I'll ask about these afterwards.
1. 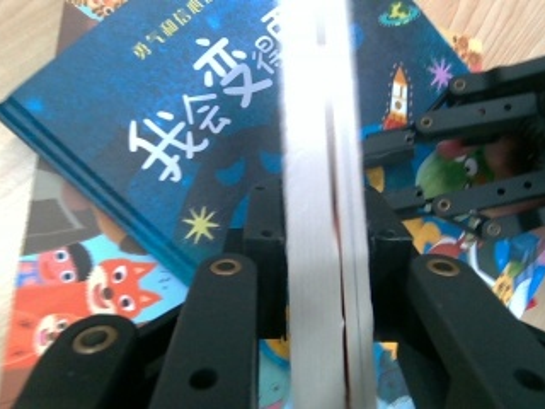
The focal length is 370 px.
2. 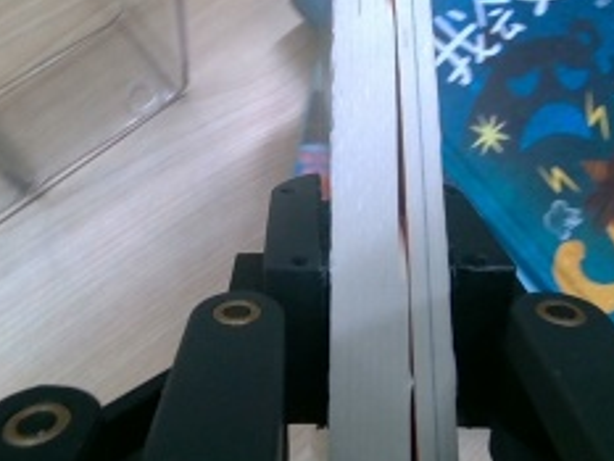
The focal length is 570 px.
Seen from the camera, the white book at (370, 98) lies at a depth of 0.089 meters.
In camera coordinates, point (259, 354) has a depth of 0.067 meters.
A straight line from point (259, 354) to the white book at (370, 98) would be 0.044 meters long.
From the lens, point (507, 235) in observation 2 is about 0.238 meters away.
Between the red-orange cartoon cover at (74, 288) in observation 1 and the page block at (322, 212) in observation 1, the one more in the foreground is the page block.
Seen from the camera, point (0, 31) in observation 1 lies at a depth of 0.186 meters.
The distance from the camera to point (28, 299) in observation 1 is 0.162 meters.
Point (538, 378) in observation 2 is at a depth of 0.065 meters.
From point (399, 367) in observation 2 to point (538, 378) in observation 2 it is 0.019 meters.
